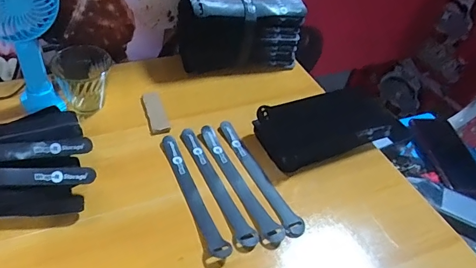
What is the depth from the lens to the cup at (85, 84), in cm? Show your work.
Edges: (81, 45), (81, 114)
Actual size across the line of sight ≈ 10.9 cm
Size in pixels = 114 - 45 = 69 px
Focal length ≈ 390 px
Distance from the camera = focal length * actual size / size in pixels = 390 * 10.9 / 69 = 61.6 cm
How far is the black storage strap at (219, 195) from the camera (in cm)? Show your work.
Edges: (181, 132), (253, 247)
Actual size across the line of sight ≈ 17.9 cm
Size in pixels = sqrt((253 - 181)^2 + (247 - 132)^2) = 136 px
Distance from the camera = focal length * actual size / size in pixels = 390 * 17.9 / 136 = 51.3 cm
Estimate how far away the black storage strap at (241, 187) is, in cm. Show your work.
Edges: (201, 130), (280, 242)
Actual size across the line of sight ≈ 18.1 cm
Size in pixels = sqrt((280 - 201)^2 + (242 - 130)^2) = 137 px
Distance from the camera = focal length * actual size / size in pixels = 390 * 18.1 / 137 = 51.5 cm
